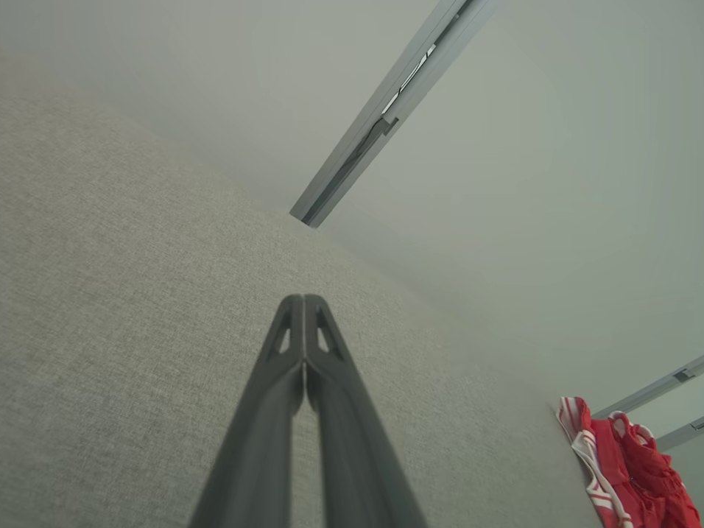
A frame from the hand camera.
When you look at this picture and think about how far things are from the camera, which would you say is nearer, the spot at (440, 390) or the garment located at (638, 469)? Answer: the spot at (440, 390)
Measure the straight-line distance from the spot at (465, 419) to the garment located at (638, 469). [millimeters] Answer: 252 millimeters
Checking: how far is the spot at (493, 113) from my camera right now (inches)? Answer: 25.6 inches
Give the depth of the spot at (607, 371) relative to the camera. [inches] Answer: 38.8 inches
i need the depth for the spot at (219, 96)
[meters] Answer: 0.589 meters
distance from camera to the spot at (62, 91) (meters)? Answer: 0.301 meters
